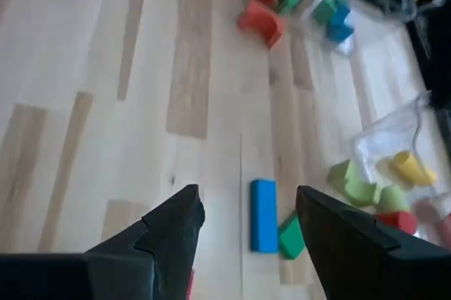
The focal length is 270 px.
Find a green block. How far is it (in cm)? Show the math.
Position in the image: (292, 238)
Endpoints: (286, 219), (294, 259)
Size in the image = √((294 - 286)² + (259 - 219)²) = 41 px
Real size ≈ 4.2 cm
Depth = focal length × real size / size in the image = 270 × 4.2 / 41 = 27.7 cm
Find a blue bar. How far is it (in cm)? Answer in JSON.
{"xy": [264, 213], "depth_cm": 28.3}
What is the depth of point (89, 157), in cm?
24.1
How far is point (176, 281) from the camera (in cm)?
6.9
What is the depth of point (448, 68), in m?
0.211
